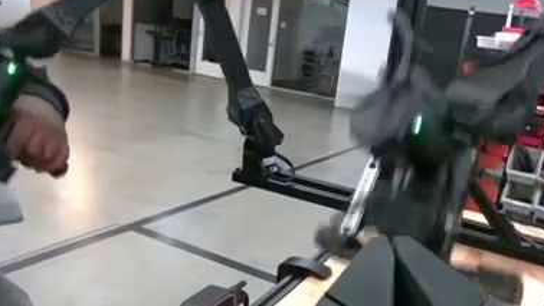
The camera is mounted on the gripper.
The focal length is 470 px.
Q1. Please tell me the depth of the point at <505, 194> as seen from the camera.
A1. Roughly 2147 mm.

Q2. Find the depth of the point at <373, 142>.
A2. Roughly 379 mm.

Q3. Tell me how far into the scene the point at <429, 256> sits, measured from the camera.
A3. Roughly 86 mm.

Q4. the point at <377, 303> further from lens than the point at <517, 187>
A4. No.

